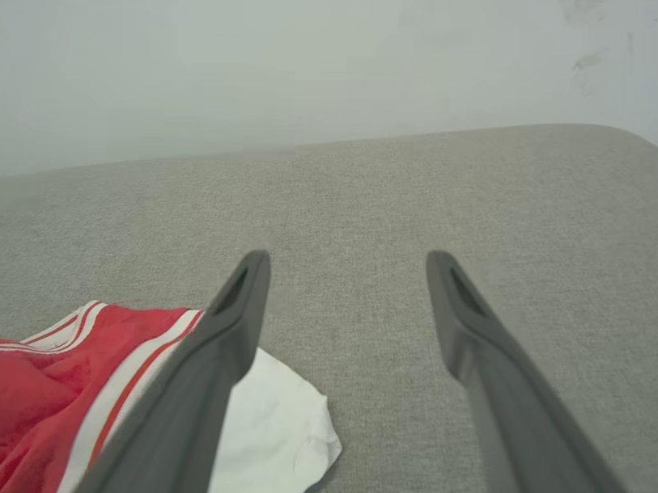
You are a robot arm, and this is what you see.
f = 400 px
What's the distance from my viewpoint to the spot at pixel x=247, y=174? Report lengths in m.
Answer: 0.428 metres
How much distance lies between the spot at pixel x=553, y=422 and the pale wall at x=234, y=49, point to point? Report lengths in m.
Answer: 0.615 metres
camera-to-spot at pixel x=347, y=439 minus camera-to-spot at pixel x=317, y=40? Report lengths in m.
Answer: -0.340 metres
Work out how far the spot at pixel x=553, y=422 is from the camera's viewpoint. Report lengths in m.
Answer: 0.063 metres
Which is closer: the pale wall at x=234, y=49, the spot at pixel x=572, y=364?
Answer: the spot at pixel x=572, y=364
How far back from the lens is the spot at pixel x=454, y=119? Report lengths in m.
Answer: 0.614 metres
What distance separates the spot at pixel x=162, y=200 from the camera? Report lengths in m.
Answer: 0.400 metres
